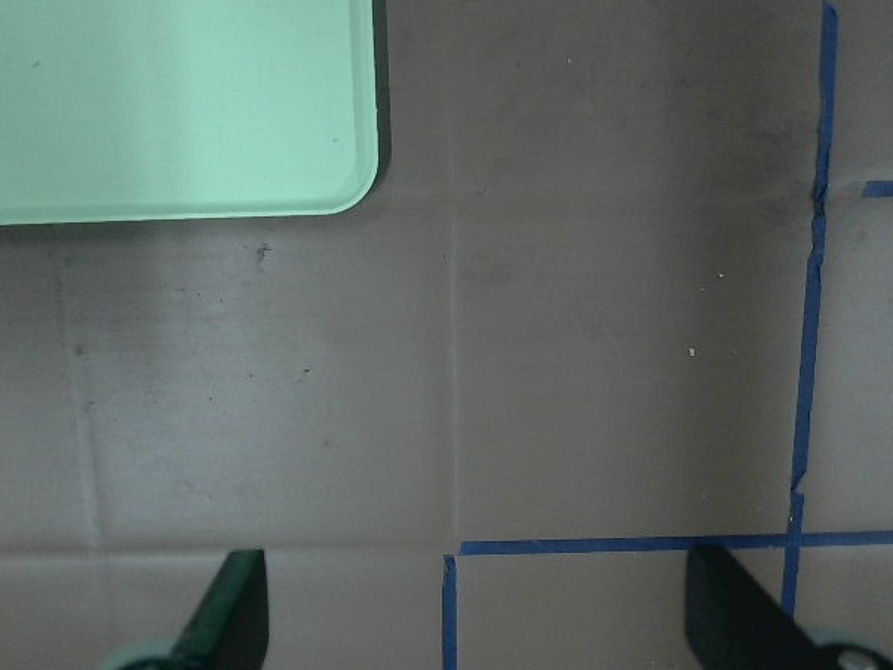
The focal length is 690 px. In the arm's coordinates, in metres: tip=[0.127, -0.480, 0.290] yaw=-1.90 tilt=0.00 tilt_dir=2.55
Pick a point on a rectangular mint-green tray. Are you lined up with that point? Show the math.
Rectangular mint-green tray: pixel (119, 88)
Going straight down, the gripper lands at: (444, 357)
Gap right in the image ≈ -0.195 m
Gap up in the image ≈ 0.172 m
Image right, in the arm's axes = (cos(yaw), sin(yaw)) = (cos(-1.90), sin(-1.90)) = (-0.323, -0.946)
Image up, in the arm's axes = (-sin(yaw), cos(yaw)) = (0.946, -0.323)
Move = gap right · image right + gap up · image up = -0.195 · (-0.323, -0.946) + 0.172 · (0.946, -0.323) = (0.226, 0.129) m
Goal = tip + move = (0.127, -0.480) + (0.226, 0.129) = (0.353, -0.351) m
Length of the move = √(0.226² + 0.129²) = 0.260 m
Lined up (within 0.02 m)? 0.260 ≥ 0.02, so no
